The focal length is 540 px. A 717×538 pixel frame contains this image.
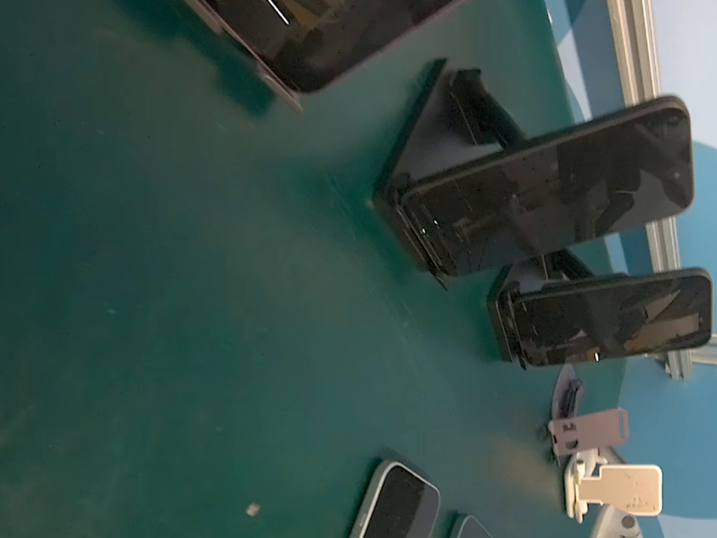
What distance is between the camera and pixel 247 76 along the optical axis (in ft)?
0.748

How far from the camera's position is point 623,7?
38.5 cm

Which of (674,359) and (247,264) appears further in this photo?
(674,359)

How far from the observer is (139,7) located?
19.6cm

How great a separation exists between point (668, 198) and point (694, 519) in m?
0.620

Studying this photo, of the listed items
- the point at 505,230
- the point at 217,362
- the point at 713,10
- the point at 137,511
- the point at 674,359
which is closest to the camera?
the point at 137,511

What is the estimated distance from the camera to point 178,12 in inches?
8.09

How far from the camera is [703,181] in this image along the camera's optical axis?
0.527 meters

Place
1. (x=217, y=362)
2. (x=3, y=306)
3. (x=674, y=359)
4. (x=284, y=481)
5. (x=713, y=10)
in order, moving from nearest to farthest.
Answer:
(x=3, y=306) → (x=217, y=362) → (x=284, y=481) → (x=713, y=10) → (x=674, y=359)

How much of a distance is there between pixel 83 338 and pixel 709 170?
0.570 meters

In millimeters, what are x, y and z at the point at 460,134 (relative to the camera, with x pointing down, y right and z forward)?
(-79, 67, 338)

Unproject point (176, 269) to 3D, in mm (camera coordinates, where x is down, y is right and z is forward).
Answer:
(1, -61, 210)

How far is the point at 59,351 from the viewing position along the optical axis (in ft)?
0.605

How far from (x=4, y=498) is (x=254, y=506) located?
0.303ft

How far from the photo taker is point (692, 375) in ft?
2.469

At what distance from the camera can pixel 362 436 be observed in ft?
0.966

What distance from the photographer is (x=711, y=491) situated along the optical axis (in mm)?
657

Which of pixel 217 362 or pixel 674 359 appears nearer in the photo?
pixel 217 362

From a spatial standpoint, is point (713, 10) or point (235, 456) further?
point (713, 10)

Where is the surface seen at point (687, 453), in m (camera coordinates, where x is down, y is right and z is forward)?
(0.253, 0.478, 0.699)

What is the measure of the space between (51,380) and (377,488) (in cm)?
17.1

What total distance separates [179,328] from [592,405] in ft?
1.902

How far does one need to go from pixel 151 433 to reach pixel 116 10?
13.0cm
